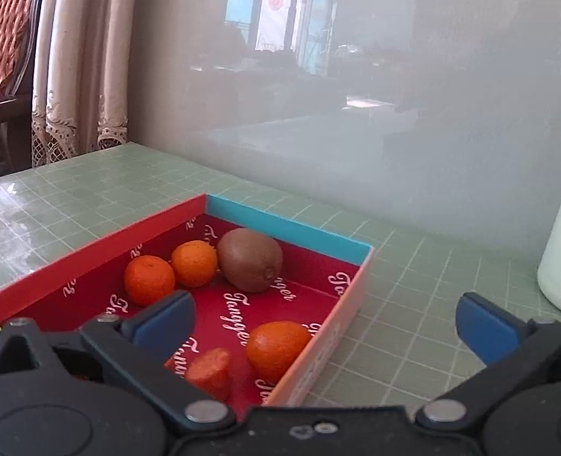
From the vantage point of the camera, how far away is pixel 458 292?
369mm

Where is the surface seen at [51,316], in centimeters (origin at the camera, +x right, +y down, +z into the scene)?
(-15.8, 6.2, 24.1)

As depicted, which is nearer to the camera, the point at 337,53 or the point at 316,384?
the point at 316,384

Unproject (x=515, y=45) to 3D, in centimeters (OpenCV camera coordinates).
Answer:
(27.5, -21.6, 38.6)

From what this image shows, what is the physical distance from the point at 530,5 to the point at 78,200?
60.2 centimetres

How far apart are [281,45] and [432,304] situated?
0.422 m

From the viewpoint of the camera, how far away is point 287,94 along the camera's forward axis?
0.573 m

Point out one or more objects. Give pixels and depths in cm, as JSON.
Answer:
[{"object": "shallow box", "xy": [288, 225], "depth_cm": 34.8}, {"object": "brown kiwi", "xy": [250, 260], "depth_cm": 32.3}]

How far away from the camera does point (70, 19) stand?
1.966 ft

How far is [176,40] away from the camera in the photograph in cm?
66.1

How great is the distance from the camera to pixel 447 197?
19.30 inches

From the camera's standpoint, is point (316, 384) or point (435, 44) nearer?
point (316, 384)

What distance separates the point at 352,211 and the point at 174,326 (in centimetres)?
47.6

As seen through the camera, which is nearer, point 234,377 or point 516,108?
point 234,377

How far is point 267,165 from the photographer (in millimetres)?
626

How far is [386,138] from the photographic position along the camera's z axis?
20.21 inches

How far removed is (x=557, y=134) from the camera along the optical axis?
0.389m

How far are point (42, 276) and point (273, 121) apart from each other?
0.441 m
